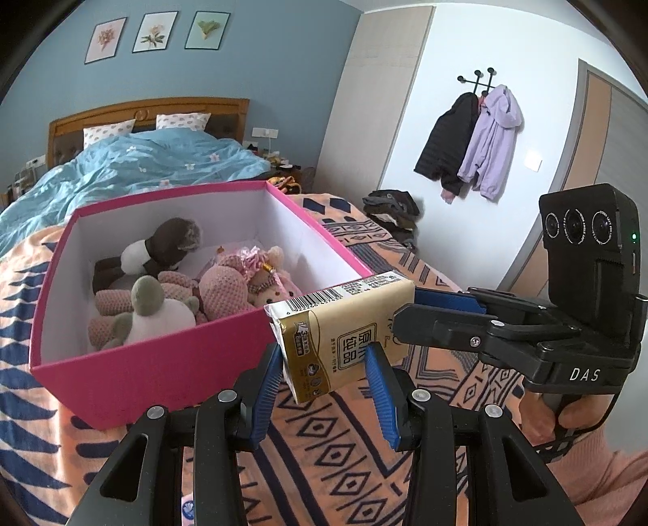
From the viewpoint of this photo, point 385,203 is 1.510 metres away.
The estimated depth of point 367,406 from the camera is 0.231 metres.
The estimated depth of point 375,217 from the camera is 1.573 metres.
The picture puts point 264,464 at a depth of 0.163 metres.
